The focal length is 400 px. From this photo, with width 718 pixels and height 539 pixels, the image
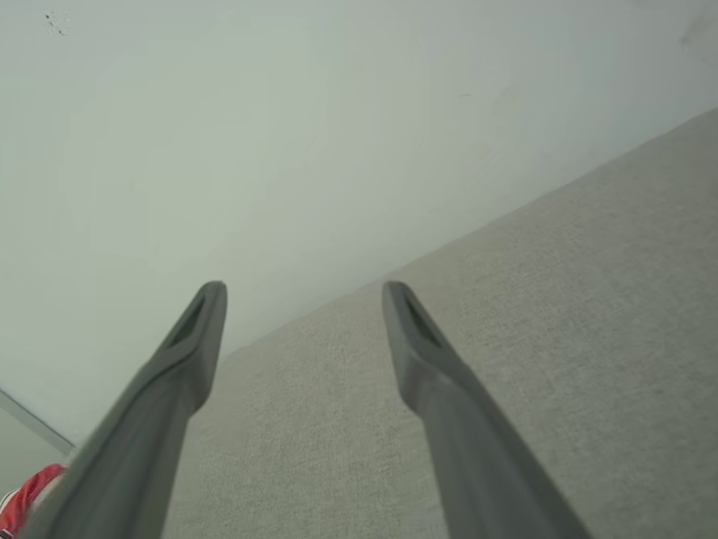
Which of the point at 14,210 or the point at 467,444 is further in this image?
the point at 14,210

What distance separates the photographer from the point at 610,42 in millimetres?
504

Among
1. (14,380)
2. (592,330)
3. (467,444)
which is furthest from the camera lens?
(14,380)

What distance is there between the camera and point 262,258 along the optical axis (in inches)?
25.71

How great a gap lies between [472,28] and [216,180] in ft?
1.319

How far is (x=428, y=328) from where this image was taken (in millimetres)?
91

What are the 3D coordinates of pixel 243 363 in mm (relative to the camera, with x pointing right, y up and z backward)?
(-150, -121, -497)

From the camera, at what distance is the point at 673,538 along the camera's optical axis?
17.0cm

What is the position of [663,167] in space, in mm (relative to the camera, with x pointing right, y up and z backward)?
(257, 86, -364)

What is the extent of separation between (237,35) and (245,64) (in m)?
0.036

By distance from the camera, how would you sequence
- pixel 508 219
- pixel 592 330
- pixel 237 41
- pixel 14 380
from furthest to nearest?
pixel 14 380 → pixel 237 41 → pixel 508 219 → pixel 592 330

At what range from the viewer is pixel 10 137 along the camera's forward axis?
558 mm

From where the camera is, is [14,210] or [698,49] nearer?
[698,49]

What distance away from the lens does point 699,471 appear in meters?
0.183

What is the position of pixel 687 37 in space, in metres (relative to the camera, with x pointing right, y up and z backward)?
(0.387, 0.274, -0.499)

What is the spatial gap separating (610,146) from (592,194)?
0.229 meters

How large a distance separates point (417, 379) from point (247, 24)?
0.556 m

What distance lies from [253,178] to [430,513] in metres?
0.500

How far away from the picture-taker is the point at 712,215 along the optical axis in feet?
0.953

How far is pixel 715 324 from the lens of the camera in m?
0.230

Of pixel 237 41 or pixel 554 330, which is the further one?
pixel 237 41

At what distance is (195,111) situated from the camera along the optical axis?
1.782 ft

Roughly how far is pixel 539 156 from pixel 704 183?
0.265 m
